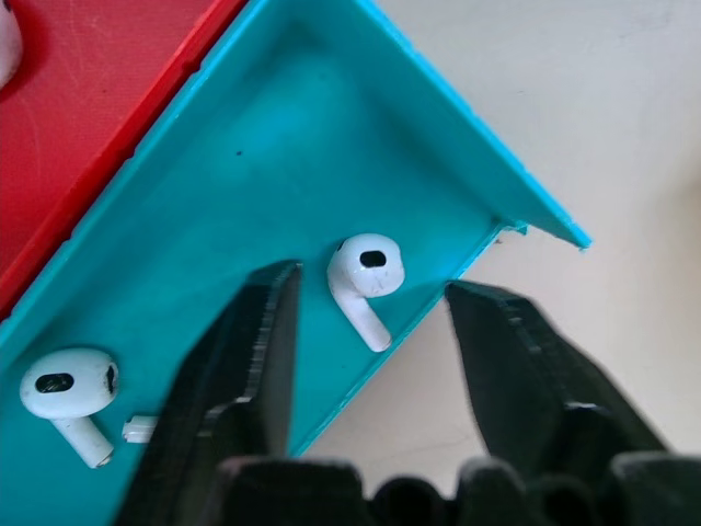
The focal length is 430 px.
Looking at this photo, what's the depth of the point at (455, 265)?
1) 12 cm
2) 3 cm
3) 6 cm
1
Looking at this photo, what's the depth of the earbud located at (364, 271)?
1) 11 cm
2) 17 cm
1
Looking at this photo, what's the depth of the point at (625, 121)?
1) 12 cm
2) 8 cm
1
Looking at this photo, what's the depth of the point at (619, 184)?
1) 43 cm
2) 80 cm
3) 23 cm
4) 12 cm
4
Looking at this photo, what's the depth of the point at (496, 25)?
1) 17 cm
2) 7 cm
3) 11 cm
3
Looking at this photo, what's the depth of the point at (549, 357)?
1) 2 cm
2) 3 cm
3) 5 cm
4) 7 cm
4
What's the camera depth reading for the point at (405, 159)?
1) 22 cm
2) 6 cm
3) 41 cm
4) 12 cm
4
